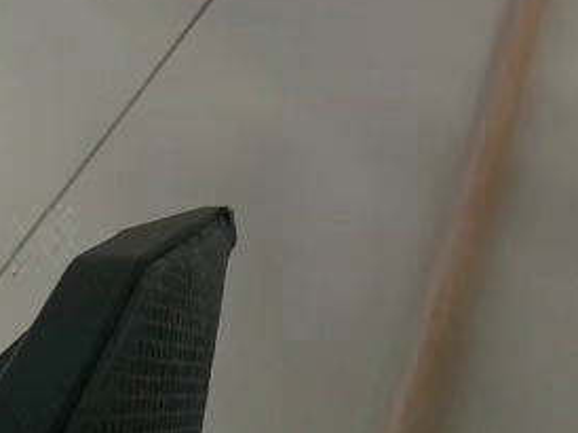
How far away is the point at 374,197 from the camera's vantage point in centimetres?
14.3

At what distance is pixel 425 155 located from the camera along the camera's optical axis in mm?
142

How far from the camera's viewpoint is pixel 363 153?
0.147 metres

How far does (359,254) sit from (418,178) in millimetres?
16

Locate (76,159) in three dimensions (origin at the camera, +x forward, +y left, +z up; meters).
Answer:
(0.169, 0.040, 0.011)

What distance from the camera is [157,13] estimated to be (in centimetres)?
17.2

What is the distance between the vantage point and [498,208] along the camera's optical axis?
5.28 inches

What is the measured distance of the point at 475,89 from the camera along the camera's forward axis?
142mm

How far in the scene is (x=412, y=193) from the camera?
0.141 m

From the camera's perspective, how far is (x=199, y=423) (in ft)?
0.303

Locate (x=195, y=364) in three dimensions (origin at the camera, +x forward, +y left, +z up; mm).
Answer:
(90, 9, -15)

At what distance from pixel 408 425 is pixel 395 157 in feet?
0.148

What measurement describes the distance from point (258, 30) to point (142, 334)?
9.9 cm

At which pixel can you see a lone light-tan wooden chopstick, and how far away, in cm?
(448, 277), 13.4 cm
